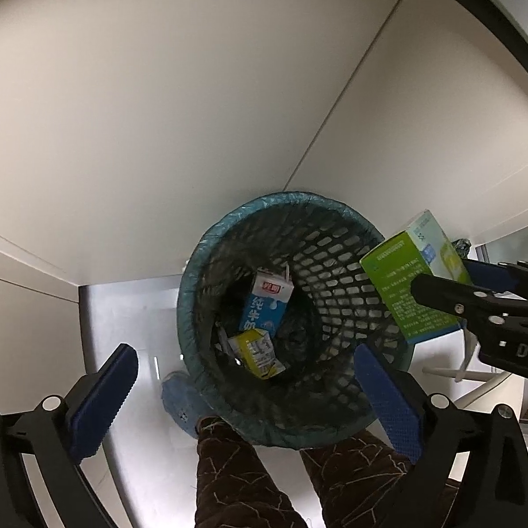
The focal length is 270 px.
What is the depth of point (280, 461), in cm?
69.1
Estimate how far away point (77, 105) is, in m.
0.125
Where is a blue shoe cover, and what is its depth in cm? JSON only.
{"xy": [180, 399], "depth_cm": 65.8}
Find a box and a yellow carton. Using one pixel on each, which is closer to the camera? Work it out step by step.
Box: pixel (406, 277), depth ≈ 14.9 cm
Yellow carton: pixel (258, 355), depth ≈ 44.8 cm
Compare the depths: 14.9 < 44.8
Answer: box
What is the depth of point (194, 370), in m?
0.228
